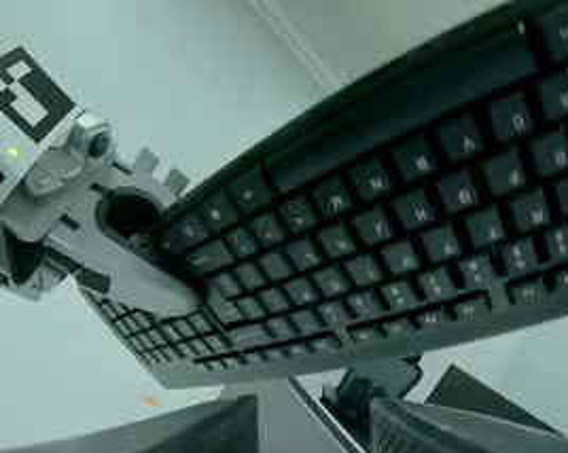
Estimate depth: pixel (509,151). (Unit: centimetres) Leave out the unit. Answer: 9.5
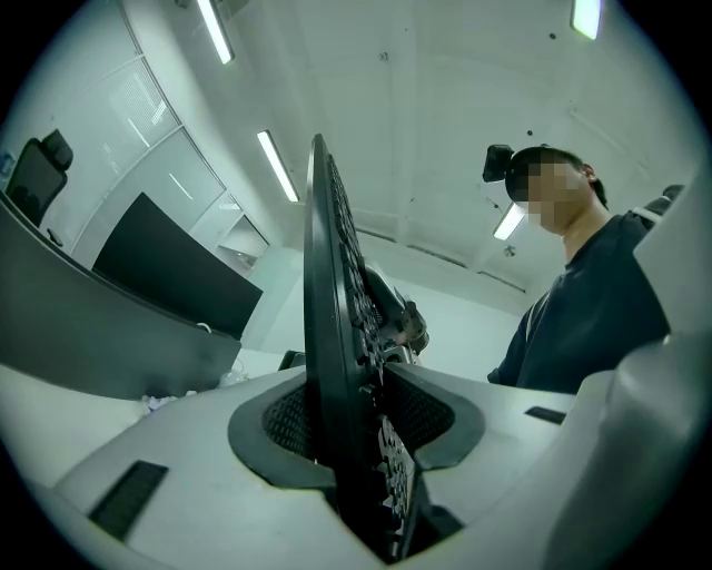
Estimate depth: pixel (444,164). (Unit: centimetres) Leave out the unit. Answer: 185.2
